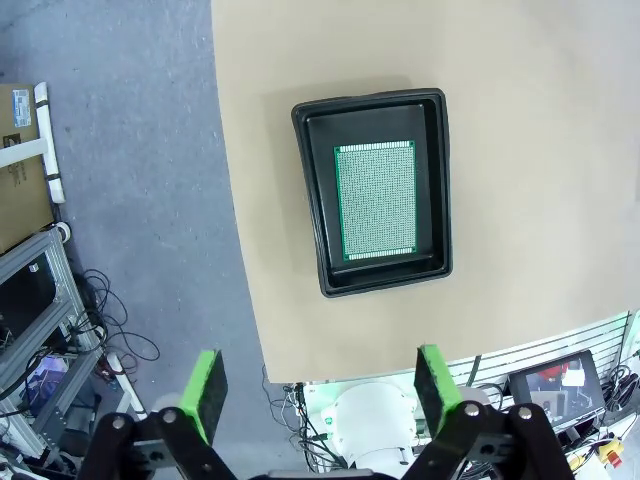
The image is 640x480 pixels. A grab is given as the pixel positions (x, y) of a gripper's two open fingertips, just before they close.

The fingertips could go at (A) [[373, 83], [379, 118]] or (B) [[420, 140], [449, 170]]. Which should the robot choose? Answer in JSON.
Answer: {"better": "A", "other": "off_balance"}

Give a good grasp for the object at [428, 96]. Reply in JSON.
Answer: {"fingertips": [[298, 205], [331, 200]]}

